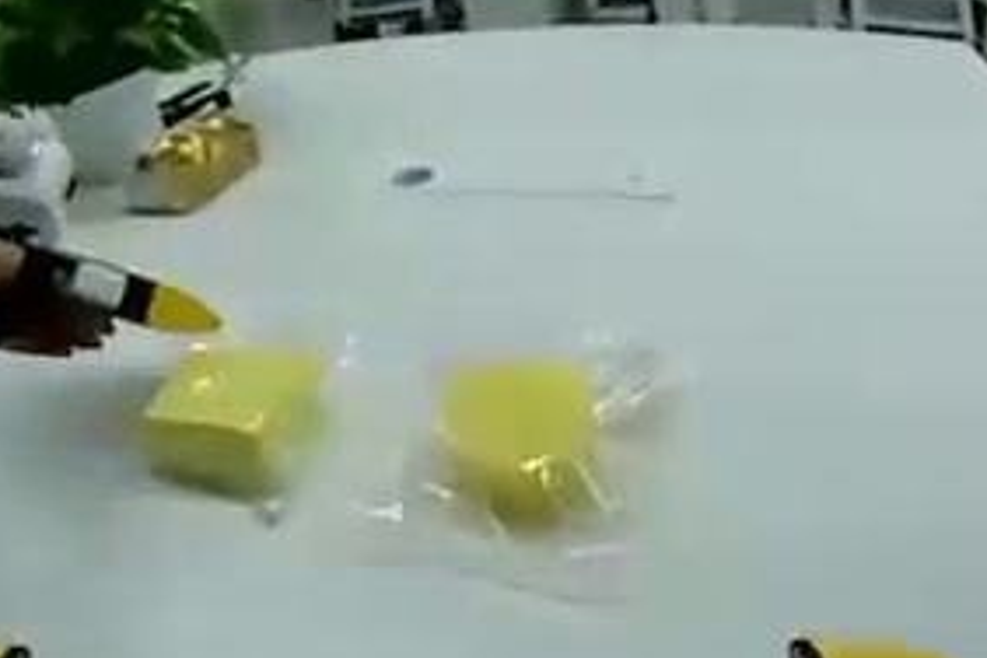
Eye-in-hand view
In the real world, how wide is the squarer block at (232, 414) in mm? Answer: Approx. 106 millimetres
what is distance of the potted plant at (92, 19) to the camera
[mm] Answer: Approx. 775 millimetres
From where this photo was taken, how far away is the white table at (827, 414) in mm? Answer: Approx. 353 millimetres
The squarer block at (232, 414) is how far from the camera in mm? Answer: Approx. 392 millimetres
